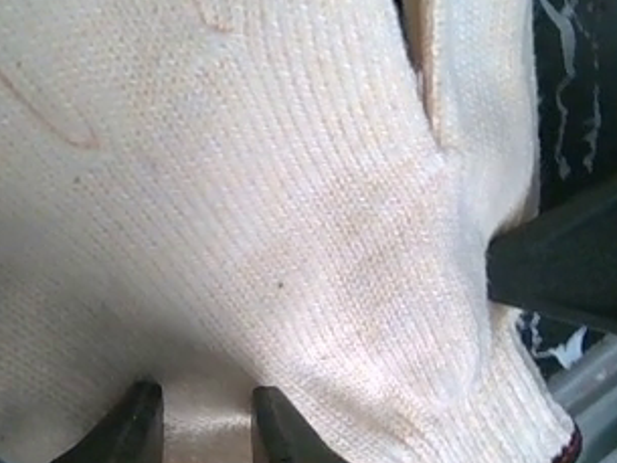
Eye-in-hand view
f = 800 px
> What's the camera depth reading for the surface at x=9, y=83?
approx. 10.9 cm
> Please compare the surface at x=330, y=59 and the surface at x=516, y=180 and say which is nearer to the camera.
the surface at x=330, y=59
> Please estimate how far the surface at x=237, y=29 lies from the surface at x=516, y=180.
approx. 7.9 cm
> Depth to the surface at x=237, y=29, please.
approx. 12.2 cm
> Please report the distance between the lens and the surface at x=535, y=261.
approx. 17.5 cm
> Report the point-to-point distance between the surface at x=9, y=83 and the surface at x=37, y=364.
approx. 4.5 cm
